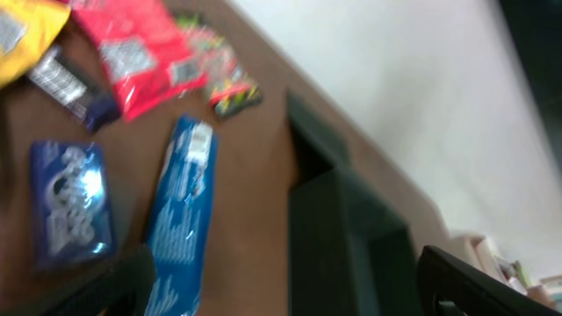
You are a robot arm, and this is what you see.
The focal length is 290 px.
Q: If only the red packet near (129,26) can be moved, which way, left or right, should it go in the camera image to line up with the gripper?
A: right
Q: To move the red packet near (129,26) to the centre of the picture, should it be slid right or left?
A: right
Q: Going straight to the small blue packet near (180,216) from the yellow packet near (33,18), does the wrist move toward the image's right or left side?
A: right
Q: If the image is rotated 180 degrees, which side of the small blue packet near (180,216) does the yellow packet near (33,18) end up on: left or right?
A: right
